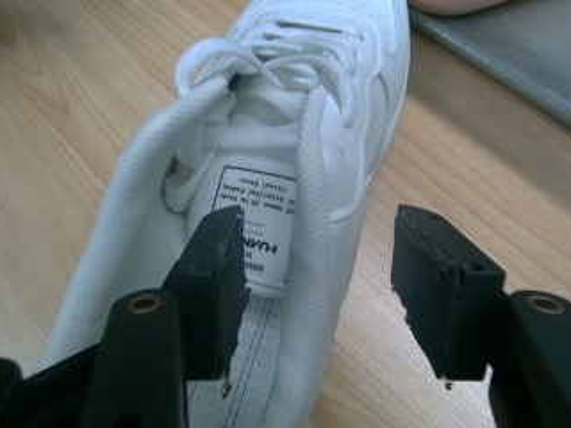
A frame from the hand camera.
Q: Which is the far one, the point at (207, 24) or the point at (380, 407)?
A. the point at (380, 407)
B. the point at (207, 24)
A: B
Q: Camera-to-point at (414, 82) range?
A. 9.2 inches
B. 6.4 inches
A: A
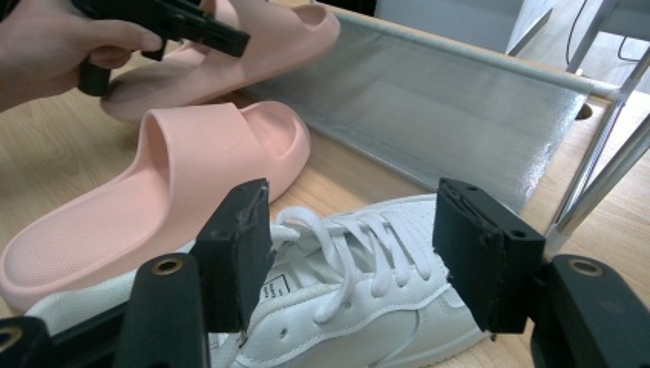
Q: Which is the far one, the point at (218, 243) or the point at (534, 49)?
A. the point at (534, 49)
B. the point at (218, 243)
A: A
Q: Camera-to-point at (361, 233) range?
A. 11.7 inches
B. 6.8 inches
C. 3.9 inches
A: B
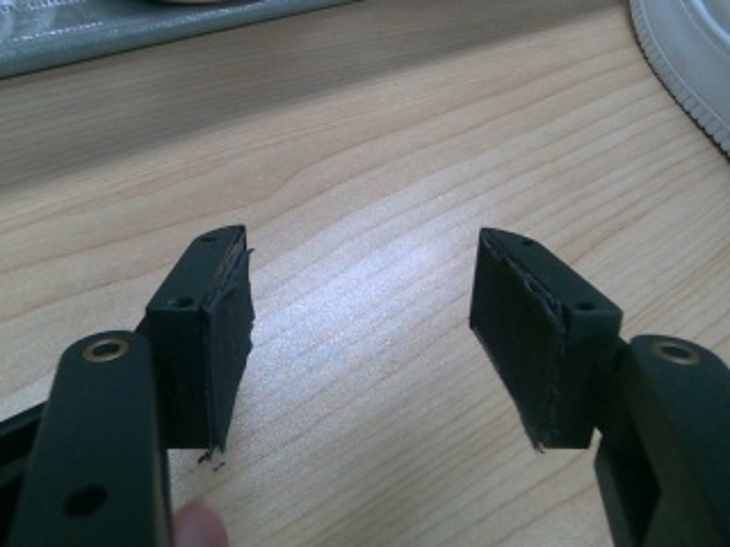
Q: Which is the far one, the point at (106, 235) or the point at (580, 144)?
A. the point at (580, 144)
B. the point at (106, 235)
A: A
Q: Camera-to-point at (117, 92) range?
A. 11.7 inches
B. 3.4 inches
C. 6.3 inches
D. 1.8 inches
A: C
